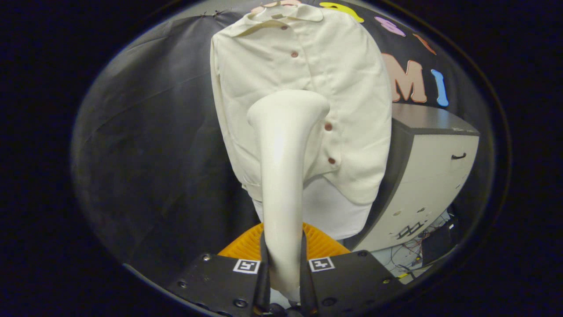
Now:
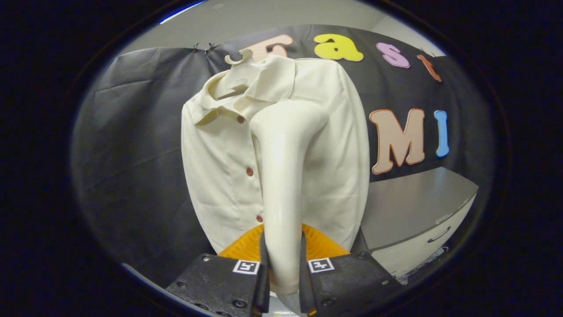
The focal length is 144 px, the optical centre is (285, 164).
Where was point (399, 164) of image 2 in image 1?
[405, 98]
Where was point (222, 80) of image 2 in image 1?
[258, 14]
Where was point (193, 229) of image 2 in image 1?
[210, 157]
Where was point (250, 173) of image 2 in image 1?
[296, 57]
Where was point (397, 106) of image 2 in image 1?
[398, 56]
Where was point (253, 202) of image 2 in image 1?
[298, 80]
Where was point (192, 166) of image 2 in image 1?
[228, 66]
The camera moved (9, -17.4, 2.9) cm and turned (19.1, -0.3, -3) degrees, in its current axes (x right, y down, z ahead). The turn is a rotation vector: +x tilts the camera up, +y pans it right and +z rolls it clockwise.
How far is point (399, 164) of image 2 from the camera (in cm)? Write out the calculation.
In image 1: (405, 98)
Lens distortion: too large to triangulate
Depth by eye ≈ 50.9 cm
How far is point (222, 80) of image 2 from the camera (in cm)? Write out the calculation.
In image 1: (258, 14)
Lens distortion: too large to triangulate
Depth by eye ≈ 24.6 cm
